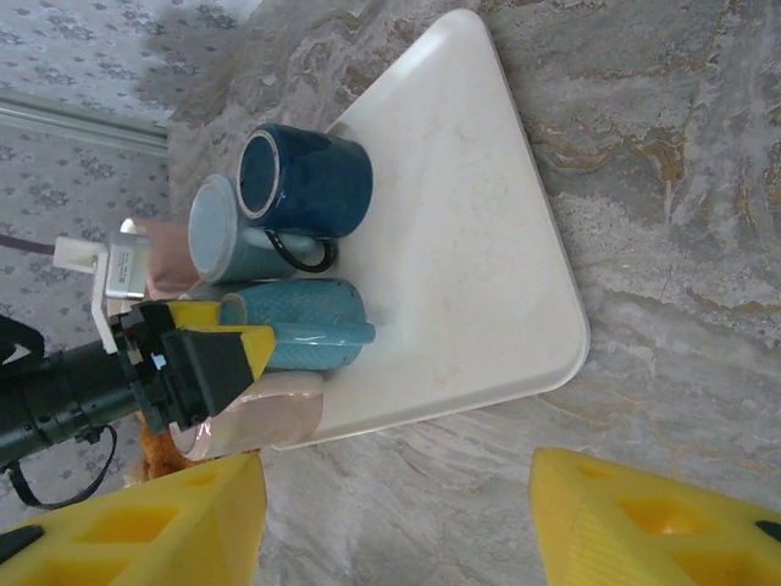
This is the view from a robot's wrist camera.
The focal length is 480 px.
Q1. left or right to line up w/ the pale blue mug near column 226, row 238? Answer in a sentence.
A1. The lateral correction needed for the pale blue mug near column 226, row 238 is to the left.

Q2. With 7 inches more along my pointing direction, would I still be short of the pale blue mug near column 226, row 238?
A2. yes

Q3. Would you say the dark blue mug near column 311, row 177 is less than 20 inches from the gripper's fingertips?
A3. yes

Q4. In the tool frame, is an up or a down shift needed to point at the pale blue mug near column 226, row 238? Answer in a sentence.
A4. To aim directly at the pale blue mug near column 226, row 238, the end effector must shift, in its own frame, down.

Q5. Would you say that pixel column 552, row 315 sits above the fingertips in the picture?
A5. Yes.

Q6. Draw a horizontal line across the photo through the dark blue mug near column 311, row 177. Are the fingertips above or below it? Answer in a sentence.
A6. The fingertips appear below the dark blue mug near column 311, row 177 in the photo.

